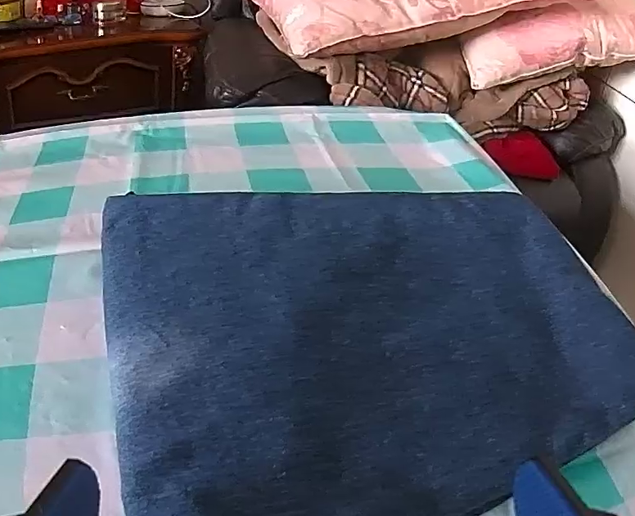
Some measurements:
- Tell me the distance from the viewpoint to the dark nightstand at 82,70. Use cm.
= 101.8
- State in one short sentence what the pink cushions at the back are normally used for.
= They are normally used for resting or leaning on comfortably.
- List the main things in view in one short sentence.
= A dark blue cloth lies on a checked tablecloth, with a wooden cabinet, a black sofa, pink cushions and a plaid blanket behind it.
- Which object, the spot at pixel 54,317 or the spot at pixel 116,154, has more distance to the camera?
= spot at pixel 116,154
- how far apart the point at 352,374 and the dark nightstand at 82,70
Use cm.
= 106.2
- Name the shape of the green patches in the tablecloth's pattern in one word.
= Square
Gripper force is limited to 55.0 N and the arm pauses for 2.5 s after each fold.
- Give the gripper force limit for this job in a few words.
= 55.0 N
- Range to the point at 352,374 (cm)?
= 25.9
